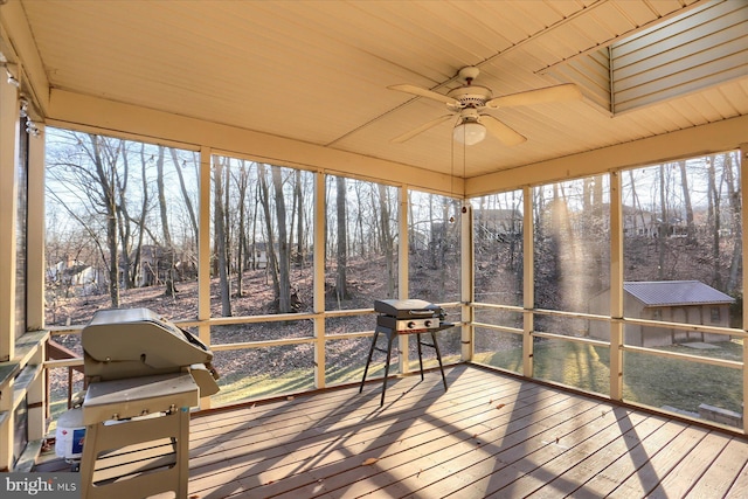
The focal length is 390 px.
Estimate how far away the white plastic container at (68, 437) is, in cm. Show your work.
Edge pixels: (71, 408), (68, 460)
Real size ≈ 31.9 cm
Apparent size = √((71 − 68)² + (460 − 408)²) = 52 px
Depth = focal length × real size ÷ apparent size = 390 × 31.9 ÷ 52 = 239.2 cm
